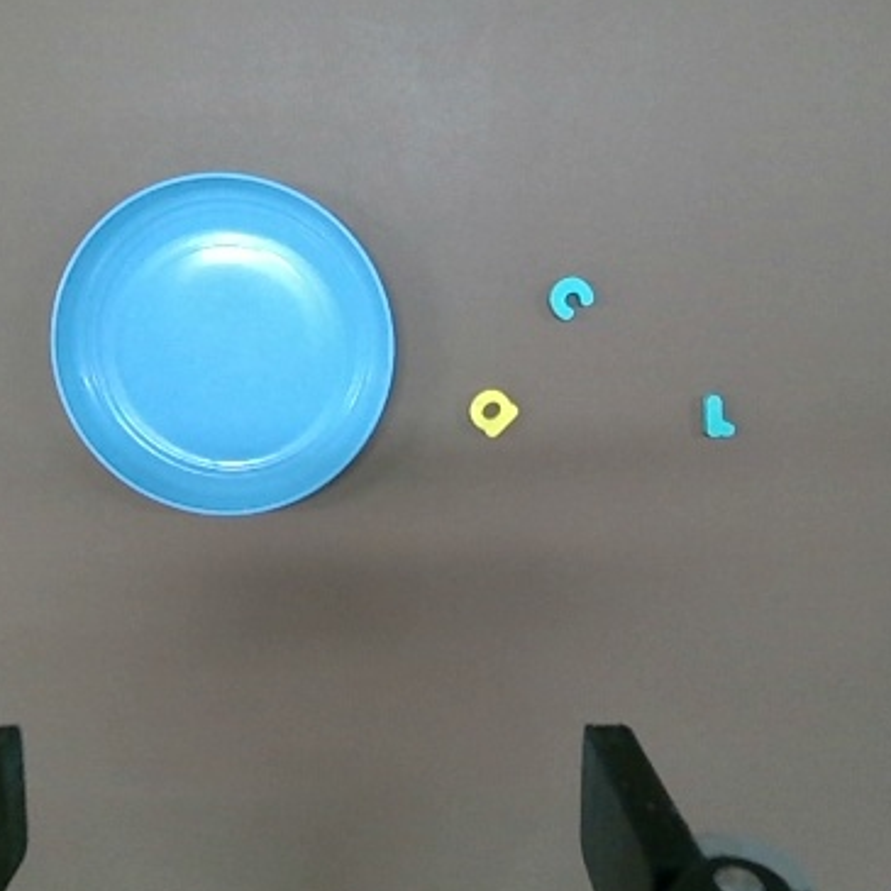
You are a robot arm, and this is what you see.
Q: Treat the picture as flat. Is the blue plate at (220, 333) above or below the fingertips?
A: above
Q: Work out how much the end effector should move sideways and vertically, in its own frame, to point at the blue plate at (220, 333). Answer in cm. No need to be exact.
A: left: 8; up: 6
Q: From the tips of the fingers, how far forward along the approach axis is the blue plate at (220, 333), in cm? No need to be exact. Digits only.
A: 40
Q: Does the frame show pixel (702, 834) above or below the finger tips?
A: below
